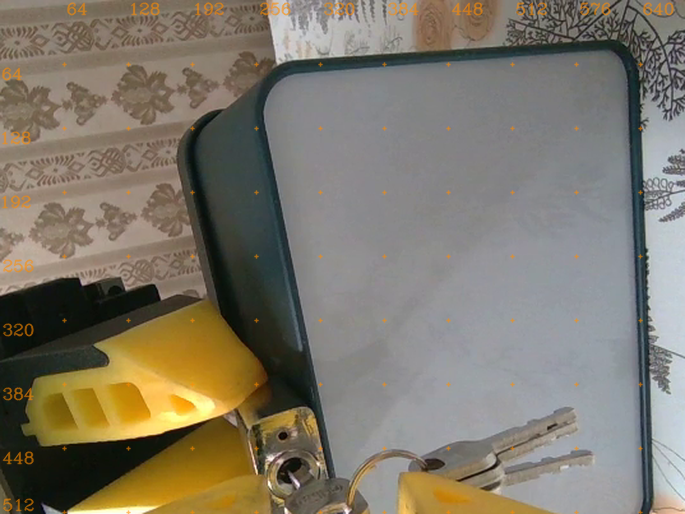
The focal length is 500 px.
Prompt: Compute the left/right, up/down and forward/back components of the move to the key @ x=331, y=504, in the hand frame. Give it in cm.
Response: Left: 0.0cm; down: 0.7cm; forward: 0.4cm

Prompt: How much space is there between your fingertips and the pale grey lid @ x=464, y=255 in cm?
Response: 7.3cm

